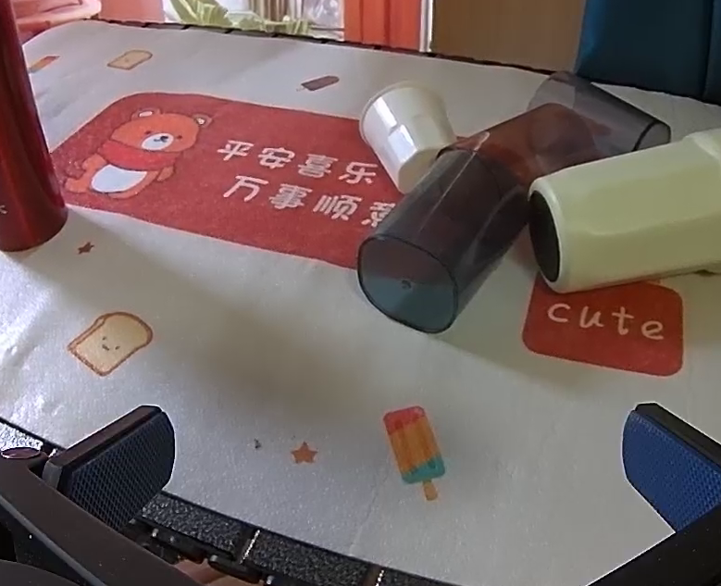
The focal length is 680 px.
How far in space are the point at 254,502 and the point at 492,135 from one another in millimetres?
268

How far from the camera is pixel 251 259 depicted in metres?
0.43

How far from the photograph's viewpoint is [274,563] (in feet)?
0.95

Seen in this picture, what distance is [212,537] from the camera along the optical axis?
0.30 meters

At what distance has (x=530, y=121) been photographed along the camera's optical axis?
0.44 metres

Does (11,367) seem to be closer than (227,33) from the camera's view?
Yes

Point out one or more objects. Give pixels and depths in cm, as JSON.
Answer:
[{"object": "printed-cloth counter", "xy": [266, 342], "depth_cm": 38.4}]

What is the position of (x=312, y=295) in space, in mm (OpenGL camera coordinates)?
(-28, -2, -411)

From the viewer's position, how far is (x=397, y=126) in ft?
1.51

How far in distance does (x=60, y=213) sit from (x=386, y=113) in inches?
9.54

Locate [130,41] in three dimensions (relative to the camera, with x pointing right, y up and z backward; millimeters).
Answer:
(-265, 280, -719)

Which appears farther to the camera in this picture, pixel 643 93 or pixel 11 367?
pixel 643 93

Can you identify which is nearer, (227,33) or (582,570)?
(582,570)

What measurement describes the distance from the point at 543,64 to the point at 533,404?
1.768 ft

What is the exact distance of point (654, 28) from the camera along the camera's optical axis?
0.57 m

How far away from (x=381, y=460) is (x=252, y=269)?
0.16 meters

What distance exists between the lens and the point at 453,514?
11.93 inches

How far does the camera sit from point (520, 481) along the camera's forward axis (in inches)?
12.34
